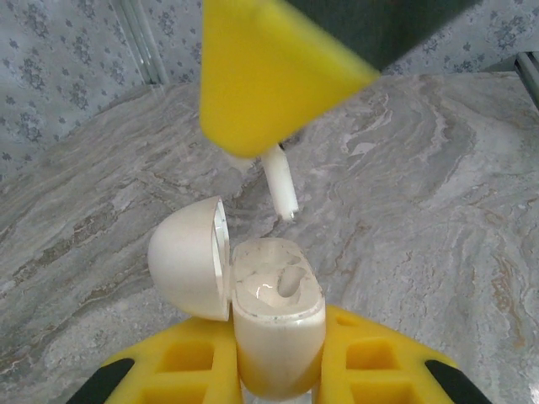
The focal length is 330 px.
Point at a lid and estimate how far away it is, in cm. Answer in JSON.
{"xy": [189, 257], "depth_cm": 6.5}
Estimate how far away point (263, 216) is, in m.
0.335
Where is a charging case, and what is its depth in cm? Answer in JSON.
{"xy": [278, 325], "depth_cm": 6.2}
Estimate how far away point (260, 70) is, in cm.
6.2
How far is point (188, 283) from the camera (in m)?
0.065
